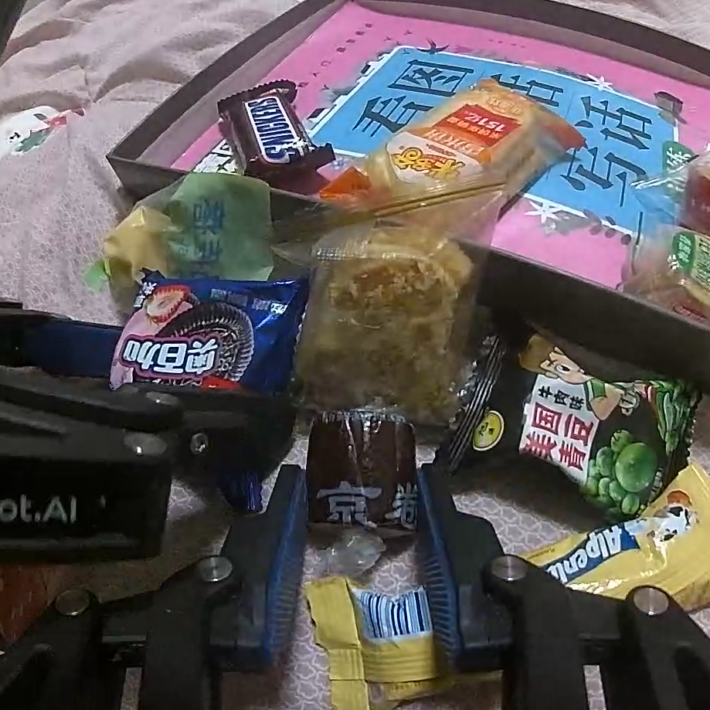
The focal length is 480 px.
1. Panning a tight window horizontally from the green pea packet near column 593, row 426 toward the small yellow wrapper near column 377, row 658: is that a pan to the left or right?
Left
2. If this photo were cut into a left photo and a right photo, which one, left or right, would the yellow Alpenliebe packet near column 647, row 558 mostly fit into?
Right
3. Once the picture is rotated 180 degrees, which would have the smaller top-origin y pixel value, the green pea packet near column 593, row 426 or the yellow Alpenliebe packet near column 647, row 558?
The yellow Alpenliebe packet
4. If the gripper drifted off the green pea packet near column 593, row 426 and ended up over the small yellow wrapper near column 377, row 658, which way did it drift, right or left?
Left
5. If the yellow Alpenliebe packet near column 647, row 558 should be pushed away from the small dark brown wrapped candy near column 365, row 473, do the fingers go on its right or left side in the camera image?
Left
6. A curtain is raised over the photo from its bottom edge. Which of the small yellow wrapper near column 377, row 658 or the green pea packet near column 593, row 426 gets covered first?
The small yellow wrapper
